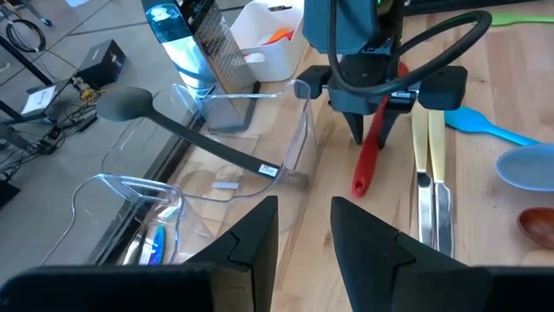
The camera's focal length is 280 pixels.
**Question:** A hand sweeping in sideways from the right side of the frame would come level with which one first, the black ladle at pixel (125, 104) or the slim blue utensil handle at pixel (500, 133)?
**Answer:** the slim blue utensil handle

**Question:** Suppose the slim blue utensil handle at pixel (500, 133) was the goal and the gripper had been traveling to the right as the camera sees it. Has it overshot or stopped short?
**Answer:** stopped short

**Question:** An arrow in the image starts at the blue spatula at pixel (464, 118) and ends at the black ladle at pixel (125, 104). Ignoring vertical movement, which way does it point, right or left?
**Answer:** left

